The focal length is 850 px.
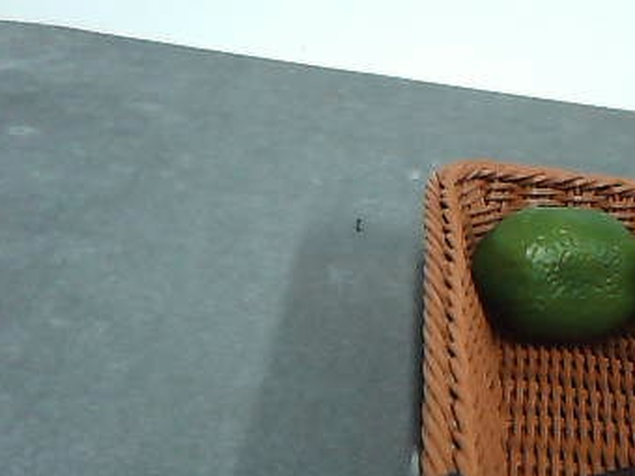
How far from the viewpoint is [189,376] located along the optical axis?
1.135ft

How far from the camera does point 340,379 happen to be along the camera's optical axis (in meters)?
0.348

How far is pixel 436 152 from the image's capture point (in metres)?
0.587

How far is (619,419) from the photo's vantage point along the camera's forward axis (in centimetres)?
31.9

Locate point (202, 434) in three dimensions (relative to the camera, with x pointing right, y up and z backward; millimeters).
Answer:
(-42, -72, -316)

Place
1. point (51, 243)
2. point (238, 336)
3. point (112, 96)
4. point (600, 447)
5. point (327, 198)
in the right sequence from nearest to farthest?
point (600, 447) → point (238, 336) → point (51, 243) → point (327, 198) → point (112, 96)

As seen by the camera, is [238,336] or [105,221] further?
[105,221]

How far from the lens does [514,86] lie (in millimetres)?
724

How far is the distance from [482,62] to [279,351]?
17.08 inches

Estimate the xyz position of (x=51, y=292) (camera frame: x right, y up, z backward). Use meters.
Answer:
(-0.116, -0.025, -0.394)

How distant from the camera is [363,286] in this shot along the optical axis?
1.366 feet

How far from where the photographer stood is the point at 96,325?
37.3 cm

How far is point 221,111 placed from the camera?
2.037 ft

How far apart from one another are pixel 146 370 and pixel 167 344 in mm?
20

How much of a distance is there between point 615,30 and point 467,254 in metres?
0.404

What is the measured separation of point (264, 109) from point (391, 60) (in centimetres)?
14.8

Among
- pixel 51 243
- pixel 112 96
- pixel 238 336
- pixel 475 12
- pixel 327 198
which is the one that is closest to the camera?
pixel 238 336

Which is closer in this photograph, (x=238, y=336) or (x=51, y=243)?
(x=238, y=336)

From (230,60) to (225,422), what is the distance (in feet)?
1.509

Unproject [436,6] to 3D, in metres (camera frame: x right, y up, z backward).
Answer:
(0.097, 0.189, -0.702)

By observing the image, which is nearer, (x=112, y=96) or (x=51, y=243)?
(x=51, y=243)

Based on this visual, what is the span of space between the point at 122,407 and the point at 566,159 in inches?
15.37

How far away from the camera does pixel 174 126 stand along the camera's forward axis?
586 millimetres
